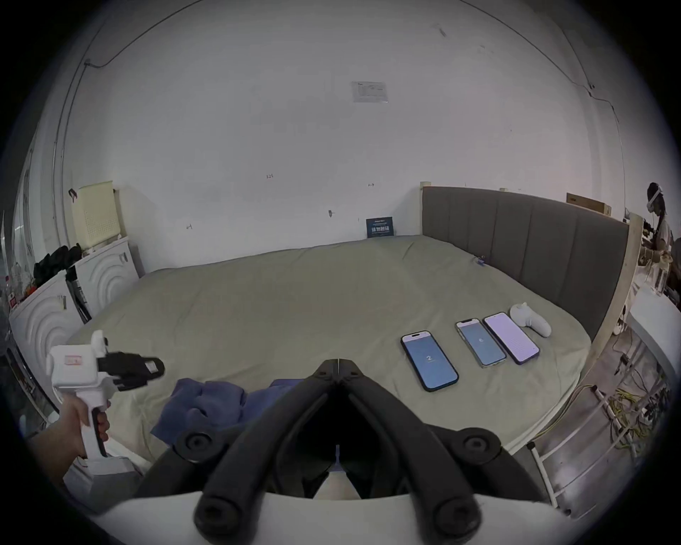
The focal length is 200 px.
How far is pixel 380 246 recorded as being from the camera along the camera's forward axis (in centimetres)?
102.8

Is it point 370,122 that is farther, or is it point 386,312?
point 370,122

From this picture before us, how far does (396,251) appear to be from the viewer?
925 mm

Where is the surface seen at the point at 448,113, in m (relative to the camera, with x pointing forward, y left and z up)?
(0.997, -0.761, 1.128)

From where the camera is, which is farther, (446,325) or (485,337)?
(446,325)

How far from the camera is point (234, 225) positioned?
3.750 feet

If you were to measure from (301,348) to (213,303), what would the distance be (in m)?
0.432

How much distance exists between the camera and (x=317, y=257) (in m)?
0.983

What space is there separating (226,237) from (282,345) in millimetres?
1023

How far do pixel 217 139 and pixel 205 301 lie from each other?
3.287 ft

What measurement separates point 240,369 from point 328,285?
15.85 inches

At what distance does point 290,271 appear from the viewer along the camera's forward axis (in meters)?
0.850

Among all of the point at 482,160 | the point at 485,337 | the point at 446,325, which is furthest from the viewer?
the point at 482,160

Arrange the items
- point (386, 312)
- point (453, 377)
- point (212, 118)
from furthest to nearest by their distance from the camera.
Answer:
point (212, 118) > point (386, 312) > point (453, 377)

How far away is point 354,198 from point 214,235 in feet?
3.088

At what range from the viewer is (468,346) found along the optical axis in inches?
14.33

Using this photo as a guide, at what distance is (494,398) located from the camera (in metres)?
0.237

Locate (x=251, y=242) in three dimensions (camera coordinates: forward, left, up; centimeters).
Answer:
(119.9, 56.7, 19.1)

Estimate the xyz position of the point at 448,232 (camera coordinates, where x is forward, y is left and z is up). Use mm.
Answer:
(896, -536, 198)

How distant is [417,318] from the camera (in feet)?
1.551

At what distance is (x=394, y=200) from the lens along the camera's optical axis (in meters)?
1.217

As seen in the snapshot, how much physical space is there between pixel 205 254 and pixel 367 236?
1111 millimetres
